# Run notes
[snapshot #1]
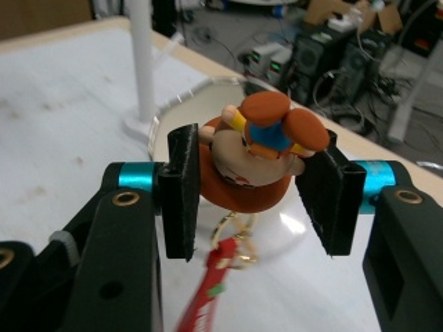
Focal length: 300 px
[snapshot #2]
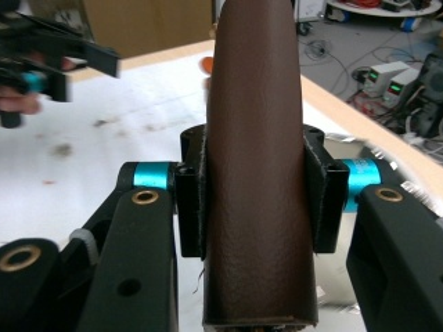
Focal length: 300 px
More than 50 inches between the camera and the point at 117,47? Yes
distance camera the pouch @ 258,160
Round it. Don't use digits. Four inches
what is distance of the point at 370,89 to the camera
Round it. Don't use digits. Sixty-one inches
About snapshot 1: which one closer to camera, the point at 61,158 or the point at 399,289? The point at 399,289
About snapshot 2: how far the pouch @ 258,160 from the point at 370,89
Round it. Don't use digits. Sixty-seven inches
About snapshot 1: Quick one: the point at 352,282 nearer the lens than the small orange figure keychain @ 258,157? No
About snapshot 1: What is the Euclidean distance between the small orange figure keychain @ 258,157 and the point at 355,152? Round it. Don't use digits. Thirteen inches
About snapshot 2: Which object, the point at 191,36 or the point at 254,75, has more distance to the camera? The point at 191,36
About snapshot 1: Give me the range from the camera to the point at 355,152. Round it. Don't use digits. Fifteen inches
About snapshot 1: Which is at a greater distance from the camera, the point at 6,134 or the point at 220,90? The point at 6,134
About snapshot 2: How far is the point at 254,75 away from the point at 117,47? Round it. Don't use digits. Seventy-six inches
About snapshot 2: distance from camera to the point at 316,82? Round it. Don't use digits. Seventy inches
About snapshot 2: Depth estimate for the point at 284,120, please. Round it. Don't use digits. Four inches
